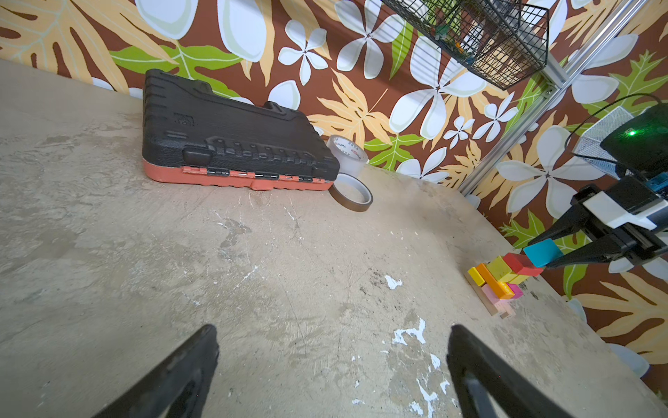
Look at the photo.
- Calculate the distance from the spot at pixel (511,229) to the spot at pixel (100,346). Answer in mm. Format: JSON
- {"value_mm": 944}
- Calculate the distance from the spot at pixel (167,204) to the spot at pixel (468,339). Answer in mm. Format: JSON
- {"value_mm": 295}
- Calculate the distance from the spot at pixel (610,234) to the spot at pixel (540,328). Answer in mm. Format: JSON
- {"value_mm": 221}
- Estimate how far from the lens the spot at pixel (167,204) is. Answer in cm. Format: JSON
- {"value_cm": 26.0}
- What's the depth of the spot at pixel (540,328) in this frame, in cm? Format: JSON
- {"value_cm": 43.0}
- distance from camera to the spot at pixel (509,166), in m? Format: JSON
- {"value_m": 0.776}
